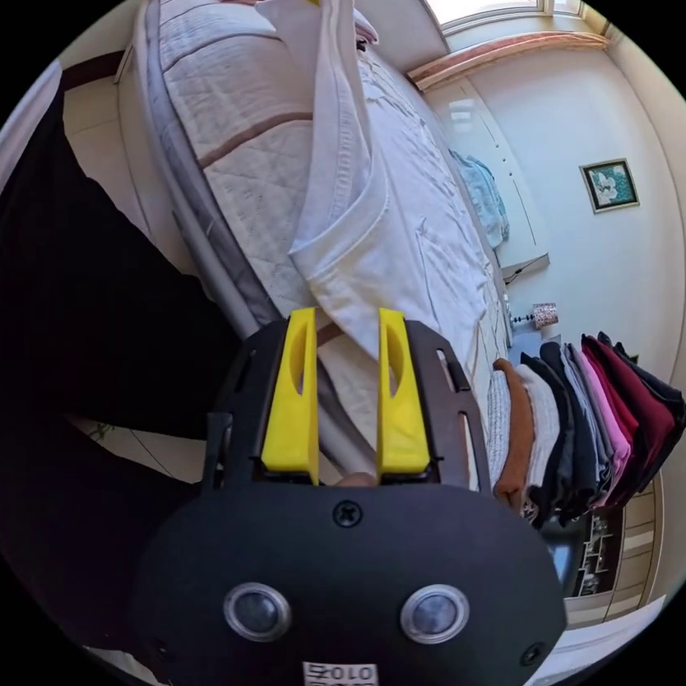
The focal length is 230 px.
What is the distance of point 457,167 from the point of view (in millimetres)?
1219

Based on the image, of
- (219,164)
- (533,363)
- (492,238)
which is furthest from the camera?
(492,238)

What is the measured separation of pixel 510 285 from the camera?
6.098 feet

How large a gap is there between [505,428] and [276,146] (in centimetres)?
52.4

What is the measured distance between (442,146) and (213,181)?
1411 mm

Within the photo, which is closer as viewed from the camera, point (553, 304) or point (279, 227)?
point (279, 227)

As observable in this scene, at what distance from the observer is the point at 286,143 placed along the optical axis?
14.2 centimetres

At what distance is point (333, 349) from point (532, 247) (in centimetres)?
227.0

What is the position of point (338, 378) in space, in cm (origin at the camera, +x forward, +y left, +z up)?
(20.3, 0.4, -3.2)

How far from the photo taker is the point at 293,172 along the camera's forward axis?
151 millimetres

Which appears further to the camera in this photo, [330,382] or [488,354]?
[488,354]

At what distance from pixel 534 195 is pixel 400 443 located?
240.1cm

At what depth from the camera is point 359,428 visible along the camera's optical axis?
0.718 feet

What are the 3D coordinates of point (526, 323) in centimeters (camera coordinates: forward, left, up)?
(187.5, -184.3, 19.6)

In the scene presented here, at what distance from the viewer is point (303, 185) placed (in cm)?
15.6

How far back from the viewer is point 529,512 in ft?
0.876

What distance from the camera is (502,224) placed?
1405 mm

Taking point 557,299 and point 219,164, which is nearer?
point 219,164

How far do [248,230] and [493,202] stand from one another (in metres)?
1.899

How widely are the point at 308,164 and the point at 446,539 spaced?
0.225m

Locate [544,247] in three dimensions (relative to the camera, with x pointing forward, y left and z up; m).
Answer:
(1.436, -1.753, 0.844)

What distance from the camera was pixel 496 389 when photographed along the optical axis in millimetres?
436

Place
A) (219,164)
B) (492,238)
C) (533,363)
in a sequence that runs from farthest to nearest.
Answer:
1. (492,238)
2. (533,363)
3. (219,164)
